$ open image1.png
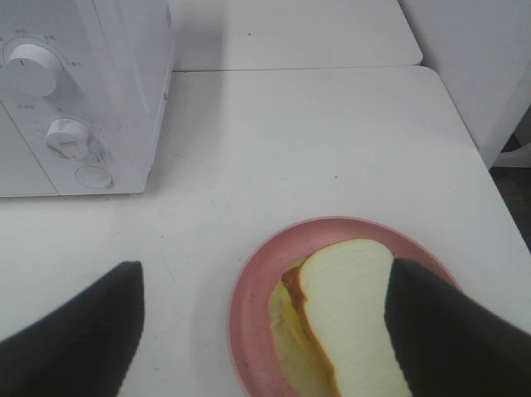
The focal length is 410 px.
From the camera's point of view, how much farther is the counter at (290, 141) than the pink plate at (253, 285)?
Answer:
about 0.143 m
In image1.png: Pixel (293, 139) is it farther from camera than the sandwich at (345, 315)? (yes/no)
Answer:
yes
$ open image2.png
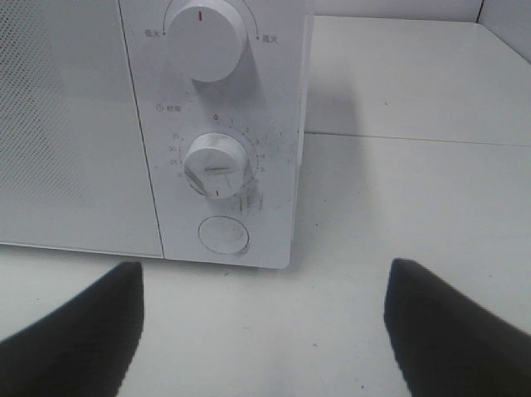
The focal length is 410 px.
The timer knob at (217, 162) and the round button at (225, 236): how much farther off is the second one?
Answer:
about 0.054 m
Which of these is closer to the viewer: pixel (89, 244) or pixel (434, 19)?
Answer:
pixel (89, 244)
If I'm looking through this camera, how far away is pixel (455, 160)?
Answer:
about 0.466 m
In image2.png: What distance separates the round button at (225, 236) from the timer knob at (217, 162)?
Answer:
about 0.073 m
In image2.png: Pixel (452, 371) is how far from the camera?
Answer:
about 0.086 m
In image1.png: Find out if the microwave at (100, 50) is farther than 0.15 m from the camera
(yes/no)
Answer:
yes
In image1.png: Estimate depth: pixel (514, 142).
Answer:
about 1.405 m
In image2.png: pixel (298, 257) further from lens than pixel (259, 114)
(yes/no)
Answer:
yes
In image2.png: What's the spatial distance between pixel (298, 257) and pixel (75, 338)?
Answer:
about 0.265 m
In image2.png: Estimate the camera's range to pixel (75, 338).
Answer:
about 0.078 m
